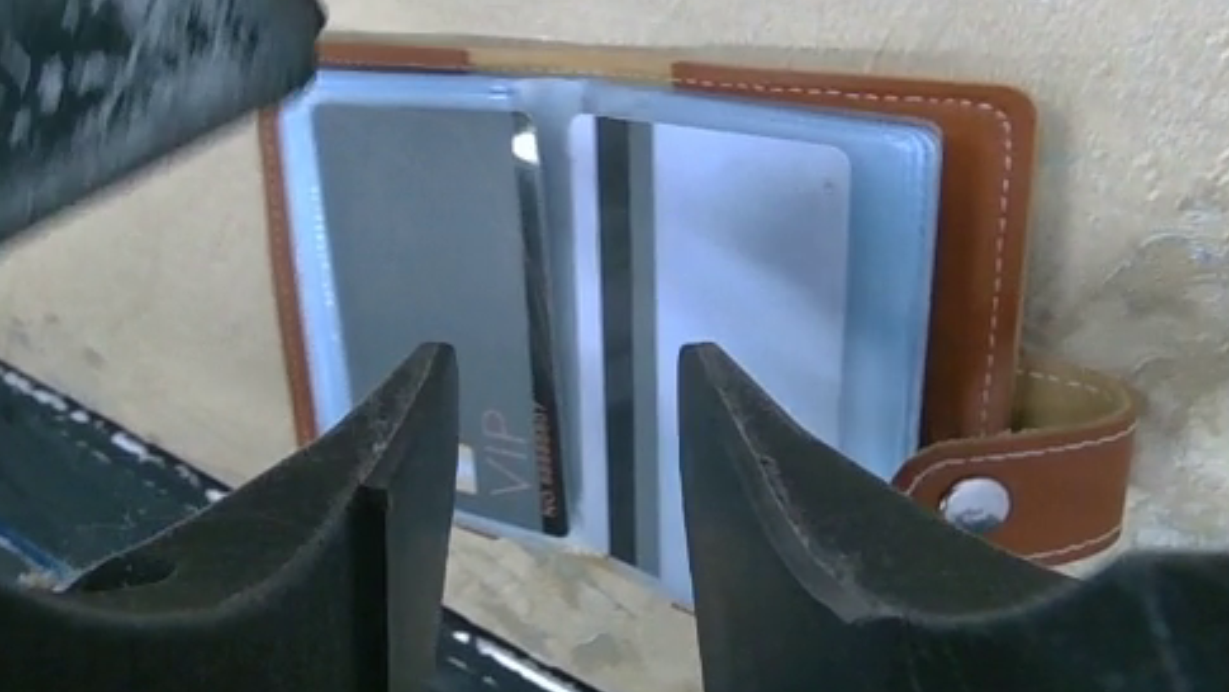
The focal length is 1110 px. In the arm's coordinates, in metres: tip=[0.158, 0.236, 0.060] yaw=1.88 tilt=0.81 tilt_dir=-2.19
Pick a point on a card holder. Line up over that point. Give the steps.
Card holder: pixel (523, 120)
Where the gripper would land: (701, 285)
Offset right in the picture ≈ -0.035 m
Offset up in the picture ≈ 0.025 m
Picture right, in the arm's axes = (cos(yaw), sin(yaw)) = (cos(1.88), sin(1.88)) = (-0.304, 0.953)
Picture up, in the arm's axes = (-sin(yaw), cos(yaw)) = (-0.953, -0.304)
Move = offset right · picture right + offset up · picture up = -0.035 · (-0.304, 0.953) + 0.025 · (-0.953, -0.304) = (-0.013, -0.041) m
Goal = tip + move = (0.158, 0.236) + (-0.013, -0.041) = (0.145, 0.195) m
Length of the move = √((-0.013)² + (-0.041)²) = 0.043 m
Lined up before moving (within 0.02 m)? 0.043 ≥ 0.02, so no
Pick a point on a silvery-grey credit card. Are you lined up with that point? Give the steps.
Silvery-grey credit card: pixel (426, 171)
Where the gripper would land: (701, 285)
Offset right in the picture ≈ -0.058 m
Offset up in the picture ≈ 0.013 m
Picture right, in the arm's axes = (cos(yaw), sin(yaw)) = (cos(1.88), sin(1.88)) = (-0.304, 0.953)
Picture up, in the arm's axes = (-sin(yaw), cos(yaw)) = (-0.953, -0.304)
Move = offset right · picture right + offset up · picture up = -0.058 · (-0.304, 0.953) + 0.013 · (-0.953, -0.304) = (0.005, -0.059) m
Goal = tip + move = (0.158, 0.236) + (0.005, -0.059) = (0.163, 0.177) m
Length of the move = √(0.005² + (-0.059)²) = 0.059 m
Lined up (within 0.02 m)? 0.059 ≥ 0.02, so no
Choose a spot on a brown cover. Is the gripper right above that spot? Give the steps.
Brown cover: pixel (1060, 434)
Where the gripper would land: (701, 285)
Offset right in the picture ≈ 0.059 m
Offset up in the picture ≈ -0.010 m
Picture right, in the arm's axes = (cos(yaw), sin(yaw)) = (cos(1.88), sin(1.88)) = (-0.304, 0.953)
Picture up, in the arm's axes = (-sin(yaw), cos(yaw)) = (-0.953, -0.304)
Move = offset right · picture right + offset up · picture up = 0.059 · (-0.304, 0.953) + (-0.010) · (-0.953, -0.304) = (-0.008, 0.059) m
Goal = tip + move = (0.158, 0.236) + (-0.008, 0.059) = (0.150, 0.295) m
Length of the move = √((-0.008)² + 0.059²) = 0.060 m
Lined up (within 0.02 m)? 0.060 ≥ 0.02, so no
